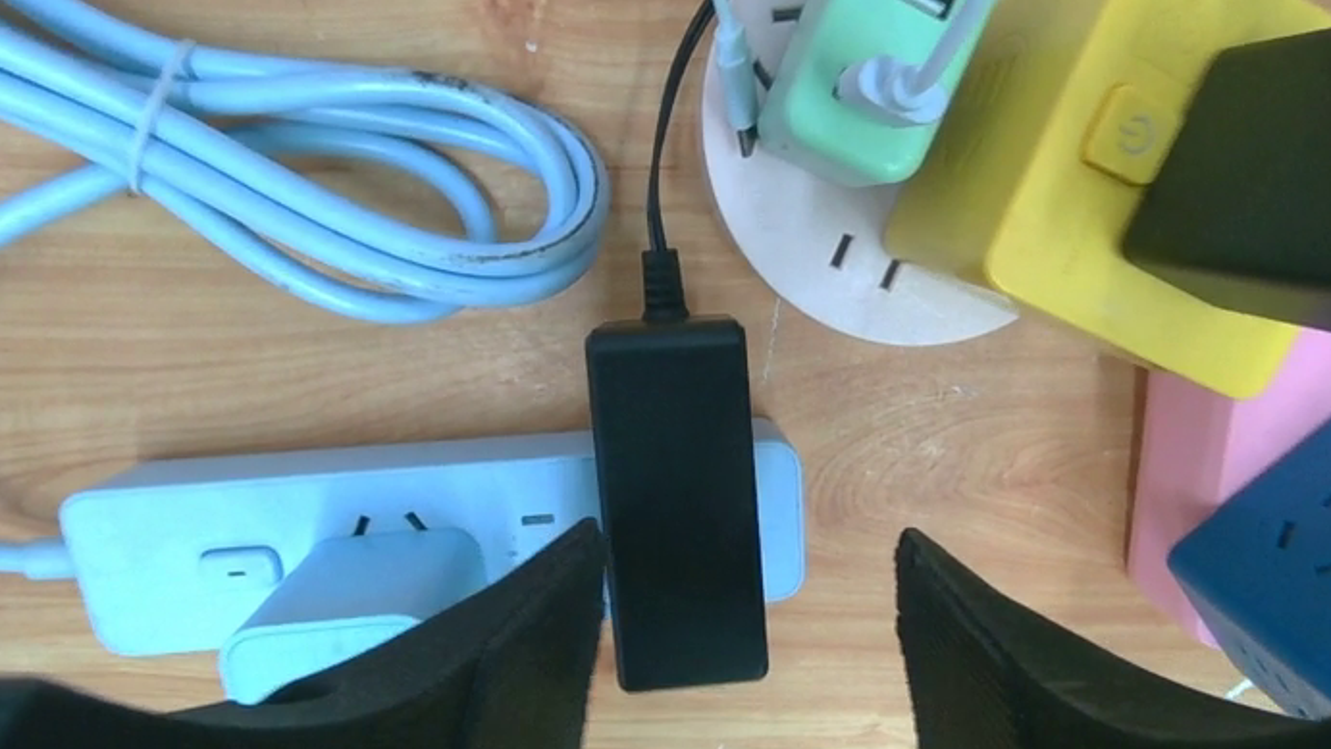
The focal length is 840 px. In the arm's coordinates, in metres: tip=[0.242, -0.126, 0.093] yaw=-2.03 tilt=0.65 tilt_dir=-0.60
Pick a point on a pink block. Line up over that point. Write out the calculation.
Pink block: pixel (1214, 438)
Where the gripper would land: (742, 522)
Gap right in the picture ≈ 0.118 m
Gap up in the picture ≈ 0.008 m
Picture right, in the arm's axes = (cos(yaw), sin(yaw)) = (cos(-2.03), sin(-2.03)) = (-0.443, -0.896)
Picture up, in the arm's axes = (-sin(yaw), cos(yaw)) = (0.896, -0.443)
Move = gap right × picture right + gap up × picture up = 0.118 × (-0.443, -0.896) + 0.008 × (0.896, -0.443) = (-0.045, -0.109) m
Goal = tip + move = (0.242, -0.126) + (-0.045, -0.109) = (0.197, -0.235) m
Length of the move = √((-0.045)² + (-0.109)²) = 0.118 m
Lined up already (within 0.02 m)? 0.118 ≥ 0.02, so no
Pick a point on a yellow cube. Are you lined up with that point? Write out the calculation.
Yellow cube: pixel (1100, 41)
Where the gripper would land: (742, 522)
Gap right in the picture ≈ 0.050 m
Gap up in the picture ≈ 0.083 m
Picture right, in the arm's axes = (cos(yaw), sin(yaw)) = (cos(-2.03), sin(-2.03)) = (-0.443, -0.896)
Picture up, in the arm's axes = (-sin(yaw), cos(yaw)) = (0.896, -0.443)
Move = gap right × picture right + gap up × picture up = 0.050 × (-0.443, -0.896) + 0.083 × (0.896, -0.443) = (0.052, -0.082) m
Goal = tip + move = (0.242, -0.126) + (0.052, -0.082) = (0.294, -0.208) m
Length of the move = √(0.052² + (-0.082)²) = 0.097 m
Lined up (within 0.02 m)? 0.097 ≥ 0.02, so no
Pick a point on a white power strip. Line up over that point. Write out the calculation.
White power strip: pixel (193, 532)
Where the gripper would land: (742, 522)
Gap right in the picture ≈ -0.125 m
Gap up in the picture ≈ -0.017 m
Picture right, in the arm's axes = (cos(yaw), sin(yaw)) = (cos(-2.03), sin(-2.03)) = (-0.443, -0.896)
Picture up, in the arm's axes = (-sin(yaw), cos(yaw)) = (0.896, -0.443)
Move = gap right × picture right + gap up × picture up = -0.125 × (-0.443, -0.896) + (-0.017) × (0.896, -0.443) = (0.040, 0.120) m
Goal = tip + move = (0.242, -0.126) + (0.040, 0.120) = (0.282, -0.006) m
Length of the move = √(0.040² + 0.120²) = 0.126 m
Lined up already (within 0.02 m)? 0.126 ≥ 0.02, so no
